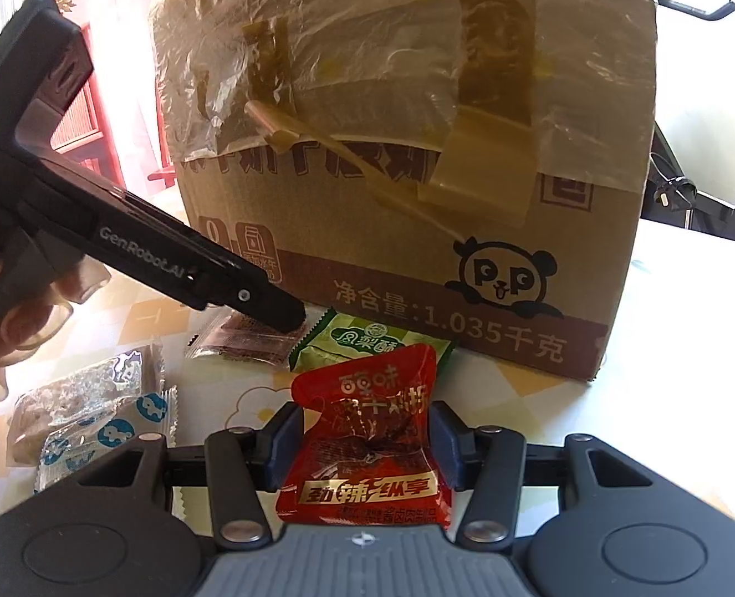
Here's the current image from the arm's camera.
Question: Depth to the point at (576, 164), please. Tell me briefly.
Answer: The depth is 5.3 in.

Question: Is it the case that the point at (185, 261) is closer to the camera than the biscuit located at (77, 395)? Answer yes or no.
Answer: yes

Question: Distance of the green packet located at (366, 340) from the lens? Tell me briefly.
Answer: 8.0 in.

